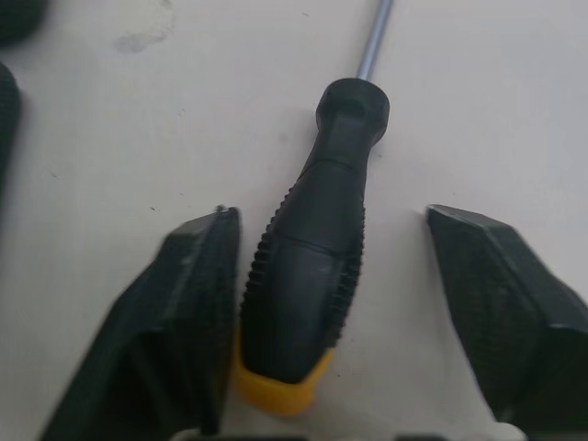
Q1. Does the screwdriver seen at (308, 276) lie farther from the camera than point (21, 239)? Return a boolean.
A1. false

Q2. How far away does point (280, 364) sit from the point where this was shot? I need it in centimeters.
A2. about 7.1 cm

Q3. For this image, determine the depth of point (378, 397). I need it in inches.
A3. about 3.3 in

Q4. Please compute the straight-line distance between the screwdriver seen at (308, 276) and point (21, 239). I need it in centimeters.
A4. about 8.0 cm

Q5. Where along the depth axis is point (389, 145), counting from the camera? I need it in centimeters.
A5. about 11.0 cm

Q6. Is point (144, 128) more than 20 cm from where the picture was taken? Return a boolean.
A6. false

